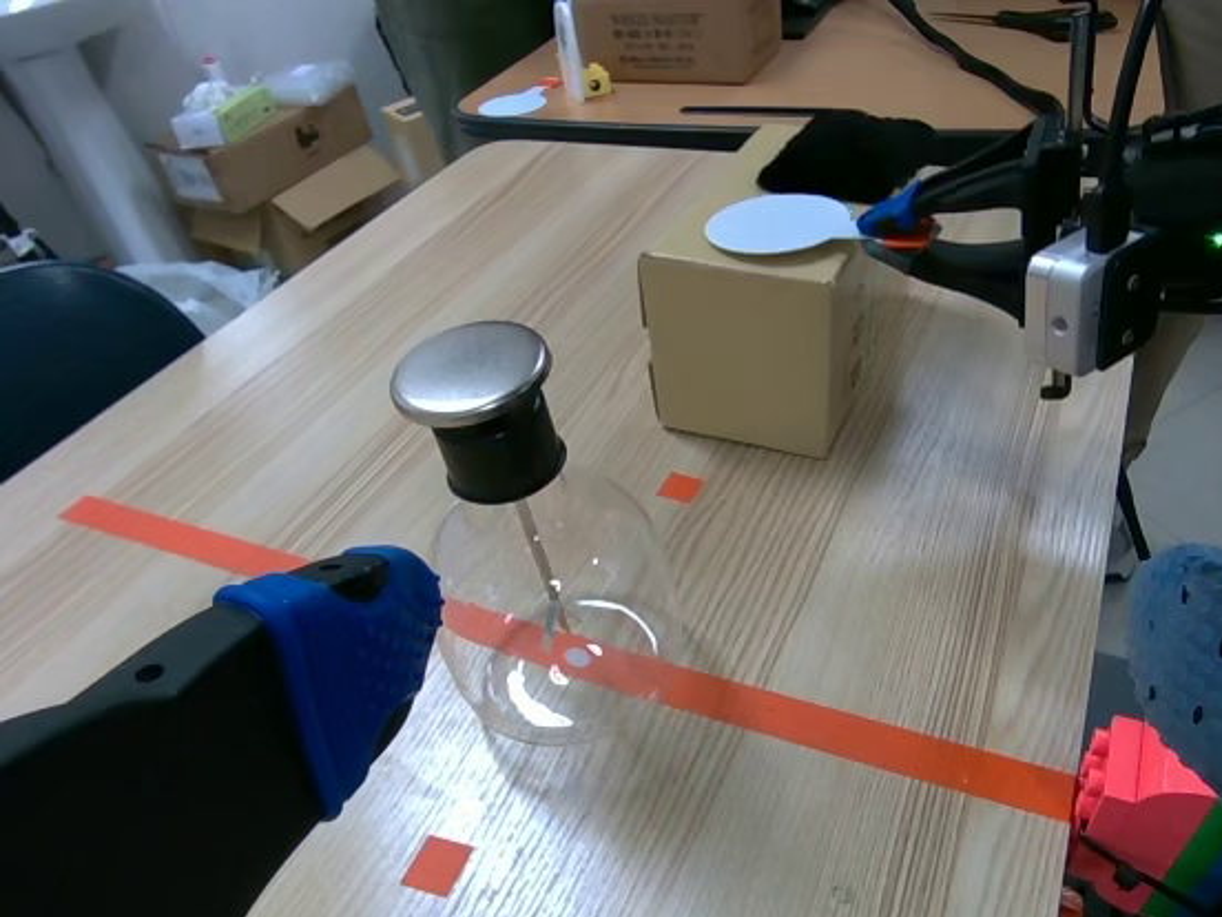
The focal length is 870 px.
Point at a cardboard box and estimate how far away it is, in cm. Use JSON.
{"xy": [711, 43], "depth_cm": 84.8}
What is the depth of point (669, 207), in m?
0.689
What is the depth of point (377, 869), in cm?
31.6
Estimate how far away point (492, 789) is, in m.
0.335
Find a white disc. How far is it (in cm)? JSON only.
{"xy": [769, 222], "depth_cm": 42.4}
